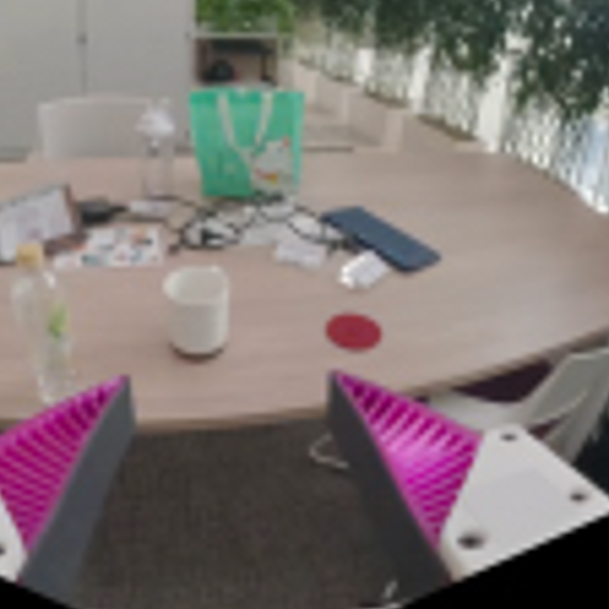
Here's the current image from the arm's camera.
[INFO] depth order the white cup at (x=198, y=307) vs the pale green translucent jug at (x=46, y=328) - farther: the white cup
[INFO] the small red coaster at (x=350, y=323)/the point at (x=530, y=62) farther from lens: the point at (x=530, y=62)
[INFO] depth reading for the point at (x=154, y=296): 0.78 m
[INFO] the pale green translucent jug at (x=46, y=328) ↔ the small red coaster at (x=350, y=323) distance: 0.47 m
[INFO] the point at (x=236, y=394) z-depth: 0.62 m
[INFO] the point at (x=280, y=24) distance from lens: 3.06 m
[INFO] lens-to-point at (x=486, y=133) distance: 3.21 m
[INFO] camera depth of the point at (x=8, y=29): 2.39 m
